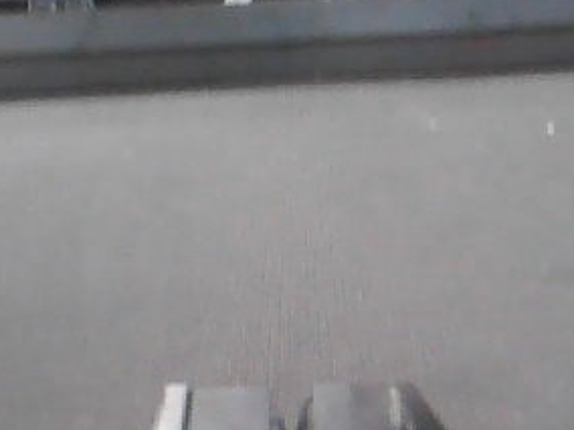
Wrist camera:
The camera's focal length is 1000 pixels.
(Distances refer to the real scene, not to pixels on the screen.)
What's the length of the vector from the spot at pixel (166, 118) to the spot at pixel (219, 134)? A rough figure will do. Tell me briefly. About 8cm, straight-line.
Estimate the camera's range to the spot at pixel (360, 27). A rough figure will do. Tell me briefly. About 96cm from the camera.
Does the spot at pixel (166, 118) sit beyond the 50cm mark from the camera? yes
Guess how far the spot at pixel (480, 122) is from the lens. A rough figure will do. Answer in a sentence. The spot at pixel (480, 122) sits about 81cm away.
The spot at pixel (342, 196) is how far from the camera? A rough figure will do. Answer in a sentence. Its depth is about 67cm.
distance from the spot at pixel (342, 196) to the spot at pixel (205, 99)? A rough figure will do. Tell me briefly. About 31cm apart.
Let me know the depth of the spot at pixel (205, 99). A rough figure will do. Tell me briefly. Close to 94cm.
